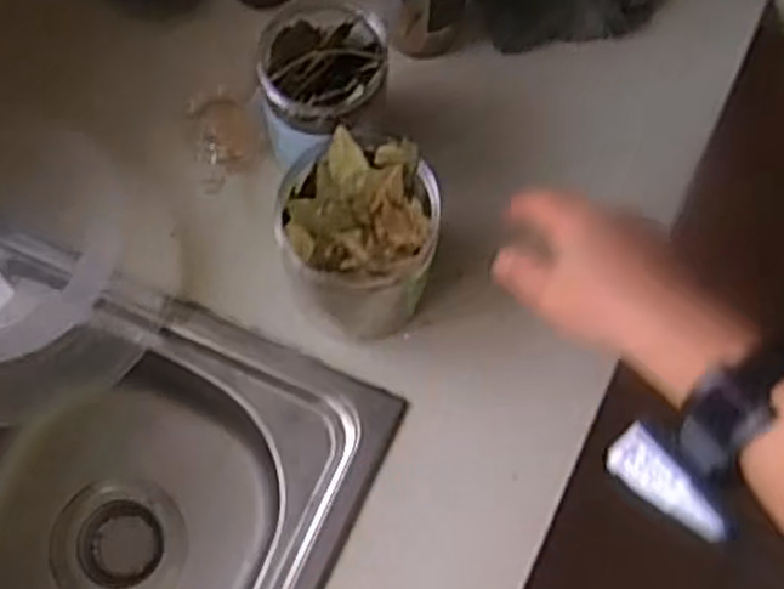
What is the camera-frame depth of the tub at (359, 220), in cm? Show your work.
Opposite edges: (350, 131), (350, 335)
Actual size parallel to the image plane ≈ 13.2 cm
Size in pixels = 335 - 131 = 204 px
Focal length ≈ 940 px
Distance from the camera = focal length · actual size / size in pixels = 940 · 13.2 / 204 = 60.8 cm
